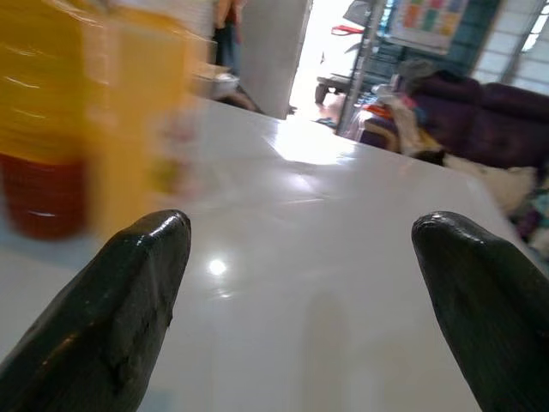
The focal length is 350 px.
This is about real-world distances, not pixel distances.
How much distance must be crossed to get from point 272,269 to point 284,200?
5.04 inches

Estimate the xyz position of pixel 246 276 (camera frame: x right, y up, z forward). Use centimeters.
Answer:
(-2.0, -5.4, 25.2)

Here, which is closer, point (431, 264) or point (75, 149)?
point (431, 264)

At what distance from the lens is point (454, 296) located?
0.081 m

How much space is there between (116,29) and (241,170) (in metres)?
0.279

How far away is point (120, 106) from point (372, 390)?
0.636 ft

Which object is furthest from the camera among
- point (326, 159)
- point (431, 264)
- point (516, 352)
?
point (326, 159)

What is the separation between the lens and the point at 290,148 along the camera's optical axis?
1.789 ft

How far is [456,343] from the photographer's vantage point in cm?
8.1

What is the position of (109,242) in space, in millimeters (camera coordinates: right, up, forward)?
(-35, -9, 74)

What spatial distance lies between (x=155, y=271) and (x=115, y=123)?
12.3cm

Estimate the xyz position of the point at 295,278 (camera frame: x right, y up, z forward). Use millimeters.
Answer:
(16, -58, 263)

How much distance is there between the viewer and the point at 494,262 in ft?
0.227

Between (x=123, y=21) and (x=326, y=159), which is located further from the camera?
(x=326, y=159)

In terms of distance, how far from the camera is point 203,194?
0.353 meters

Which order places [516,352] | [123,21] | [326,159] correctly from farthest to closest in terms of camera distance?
[326,159] → [123,21] → [516,352]

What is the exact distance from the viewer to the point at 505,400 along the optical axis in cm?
6.6

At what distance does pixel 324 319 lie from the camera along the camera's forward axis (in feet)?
0.752

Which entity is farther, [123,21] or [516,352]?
[123,21]

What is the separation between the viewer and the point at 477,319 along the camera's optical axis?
7.3 cm

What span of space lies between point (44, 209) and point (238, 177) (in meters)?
0.215

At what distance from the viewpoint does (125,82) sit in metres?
0.164

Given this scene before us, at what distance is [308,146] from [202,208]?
0.290 m
